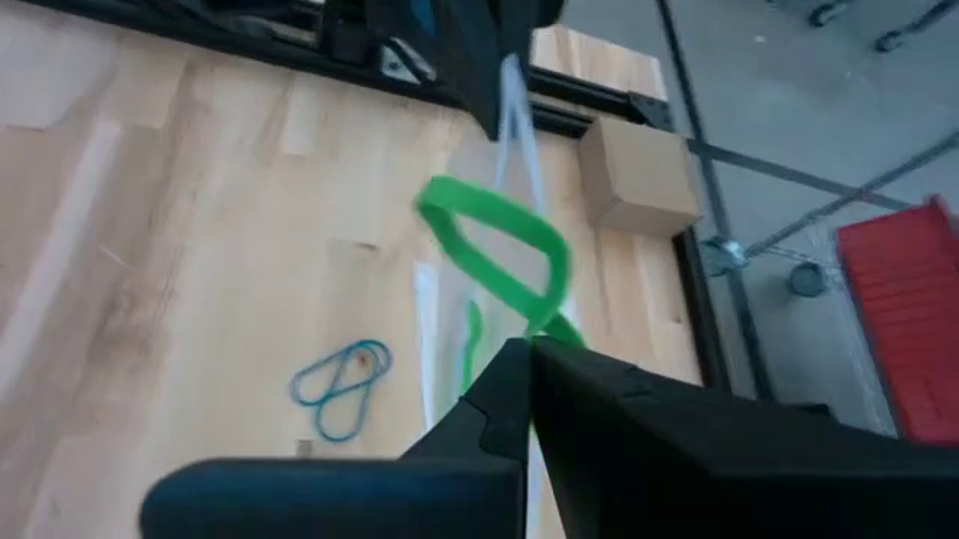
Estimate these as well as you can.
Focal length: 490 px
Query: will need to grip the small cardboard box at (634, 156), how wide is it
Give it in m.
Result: Approximately 0.117 metres
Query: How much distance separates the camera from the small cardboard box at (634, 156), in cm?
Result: Approximately 49.4 centimetres
